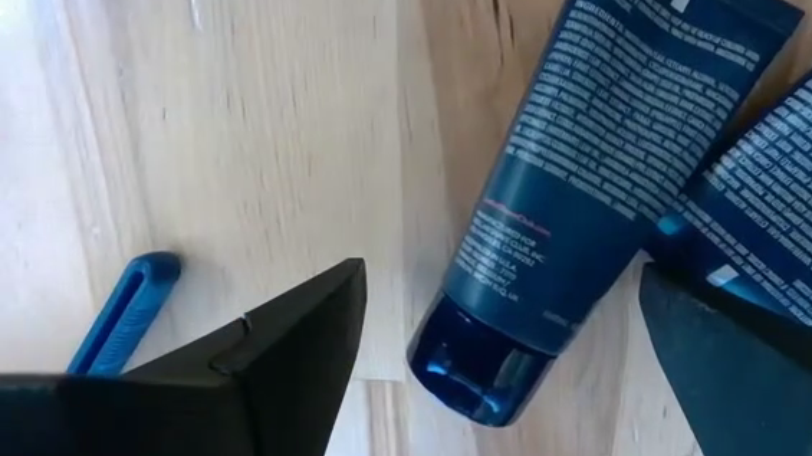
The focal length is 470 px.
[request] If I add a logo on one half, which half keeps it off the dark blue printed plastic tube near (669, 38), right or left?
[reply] left
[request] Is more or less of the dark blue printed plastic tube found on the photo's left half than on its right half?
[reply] less
